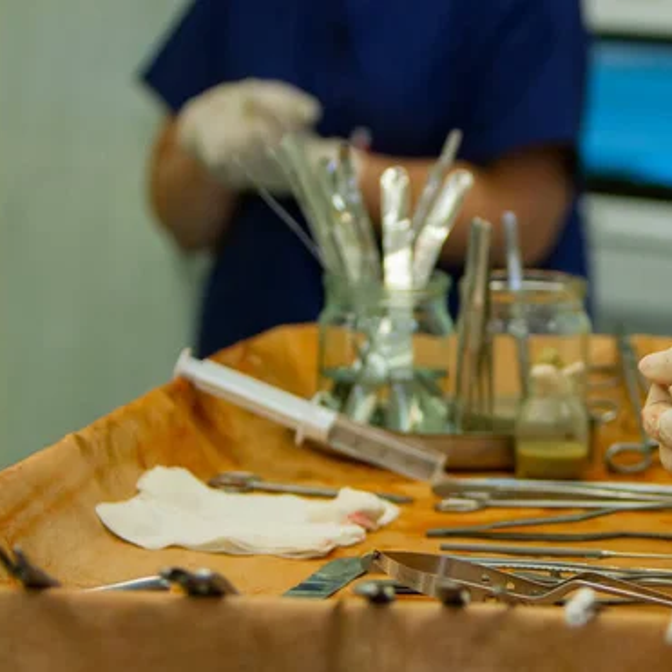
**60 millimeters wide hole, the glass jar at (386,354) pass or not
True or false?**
false

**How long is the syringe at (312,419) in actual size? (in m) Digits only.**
0.18

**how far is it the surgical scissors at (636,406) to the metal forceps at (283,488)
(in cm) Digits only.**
30

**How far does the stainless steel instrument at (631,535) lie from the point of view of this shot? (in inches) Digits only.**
44

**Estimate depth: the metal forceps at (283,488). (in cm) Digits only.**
120

